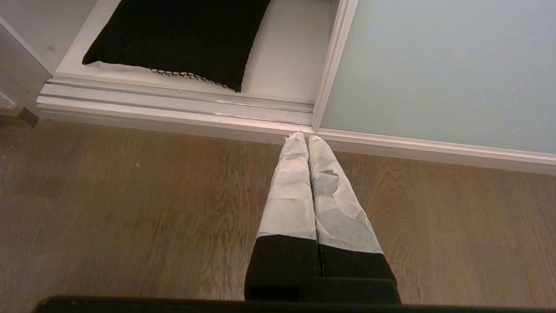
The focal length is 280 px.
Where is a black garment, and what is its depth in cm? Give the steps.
Position in the image: (186, 38)
Edges: (109, 19), (251, 45)
Size in the image = √((251 − 109)² + (45 − 19)²) = 144 px
Real size ≈ 39.6 cm
Distance from the camera = focal length × real size / size in the image = 280 × 39.6 / 144 = 77.0 cm
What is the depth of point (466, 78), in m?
0.538
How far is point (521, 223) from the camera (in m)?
0.747
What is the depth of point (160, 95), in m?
0.763
